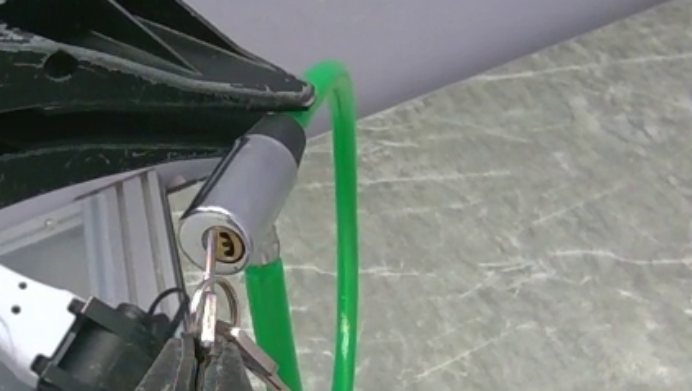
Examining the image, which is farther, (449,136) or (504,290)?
(449,136)

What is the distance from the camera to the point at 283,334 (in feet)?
0.72

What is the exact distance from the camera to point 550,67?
2.451ft

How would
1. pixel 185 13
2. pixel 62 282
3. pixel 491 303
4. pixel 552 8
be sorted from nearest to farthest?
pixel 185 13, pixel 491 303, pixel 62 282, pixel 552 8

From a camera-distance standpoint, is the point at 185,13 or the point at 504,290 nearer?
the point at 185,13

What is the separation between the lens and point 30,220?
2.468 ft

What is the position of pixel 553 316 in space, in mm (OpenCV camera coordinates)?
(157, 94, 570)

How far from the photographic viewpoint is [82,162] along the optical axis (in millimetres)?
207

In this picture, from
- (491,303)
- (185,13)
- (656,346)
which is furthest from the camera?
(491,303)

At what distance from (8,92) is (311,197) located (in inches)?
20.69

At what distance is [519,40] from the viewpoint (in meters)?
0.79

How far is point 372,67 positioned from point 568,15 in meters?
0.21

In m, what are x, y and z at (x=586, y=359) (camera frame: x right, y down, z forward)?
(0.173, 0.121, 0.543)

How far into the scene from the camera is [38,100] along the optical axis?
7.24 inches

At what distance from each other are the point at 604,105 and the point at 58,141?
595 mm

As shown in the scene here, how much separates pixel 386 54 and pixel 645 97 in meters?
0.24

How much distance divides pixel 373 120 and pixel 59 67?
0.58 metres

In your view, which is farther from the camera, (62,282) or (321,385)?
(62,282)

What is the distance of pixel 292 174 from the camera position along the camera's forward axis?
0.678 feet

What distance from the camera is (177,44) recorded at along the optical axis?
0.742 ft

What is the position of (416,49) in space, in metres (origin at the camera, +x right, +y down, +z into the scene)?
(0.067, -0.146, 0.759)

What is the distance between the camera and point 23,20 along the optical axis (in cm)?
19.3

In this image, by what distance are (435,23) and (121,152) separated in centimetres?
57.8
